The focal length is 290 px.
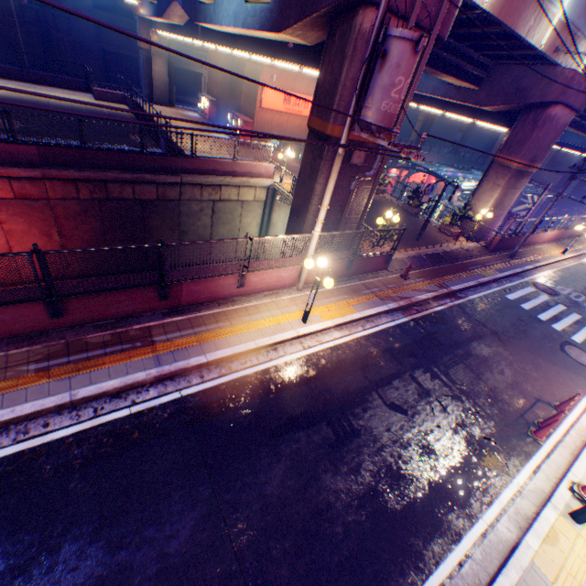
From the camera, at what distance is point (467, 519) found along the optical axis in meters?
5.95

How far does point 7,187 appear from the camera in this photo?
42.5 ft

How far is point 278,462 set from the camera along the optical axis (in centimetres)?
599

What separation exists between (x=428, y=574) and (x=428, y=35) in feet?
44.1

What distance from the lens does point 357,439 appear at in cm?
679

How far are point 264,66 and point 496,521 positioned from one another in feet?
92.8

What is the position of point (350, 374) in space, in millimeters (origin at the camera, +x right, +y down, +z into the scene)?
(1616, 2314, 8273)

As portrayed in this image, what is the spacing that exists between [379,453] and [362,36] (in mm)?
10738

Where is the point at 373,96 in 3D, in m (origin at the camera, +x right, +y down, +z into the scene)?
(1.73, -4.23, 6.31)

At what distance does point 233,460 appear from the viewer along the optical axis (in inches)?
230

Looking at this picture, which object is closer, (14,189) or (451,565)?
(451,565)

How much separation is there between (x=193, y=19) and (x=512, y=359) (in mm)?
21865

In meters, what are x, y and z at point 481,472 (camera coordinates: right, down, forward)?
(4.38, 4.19, 6.82)

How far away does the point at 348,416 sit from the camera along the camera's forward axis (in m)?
7.21

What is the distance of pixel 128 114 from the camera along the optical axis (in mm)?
25250

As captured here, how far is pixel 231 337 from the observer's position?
8.09m

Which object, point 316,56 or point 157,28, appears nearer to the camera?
point 316,56

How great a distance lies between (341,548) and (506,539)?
349 cm

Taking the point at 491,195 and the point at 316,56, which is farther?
the point at 491,195

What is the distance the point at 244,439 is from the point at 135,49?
4869cm

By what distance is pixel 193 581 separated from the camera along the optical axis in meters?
4.38

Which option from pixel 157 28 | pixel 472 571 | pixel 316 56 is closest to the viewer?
pixel 472 571

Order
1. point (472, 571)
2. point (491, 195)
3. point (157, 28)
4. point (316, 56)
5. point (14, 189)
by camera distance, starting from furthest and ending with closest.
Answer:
point (157, 28) > point (491, 195) > point (14, 189) > point (316, 56) > point (472, 571)
